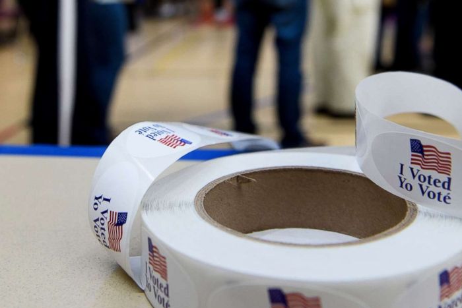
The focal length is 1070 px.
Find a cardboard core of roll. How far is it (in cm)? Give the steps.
Location: (304, 203)
Edges: (197, 197), (415, 209)
Size in pixels = sqrt((415 - 197)^2 + (209 - 197)^2) = 218 px
Physical size: about 8.1 cm
Distance from the camera = focal length * physical size / size in pixels = 1070 * 8.1 / 218 = 39.8 cm
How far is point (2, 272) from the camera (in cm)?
36.4
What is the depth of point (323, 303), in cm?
30.0
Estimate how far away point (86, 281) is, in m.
0.358
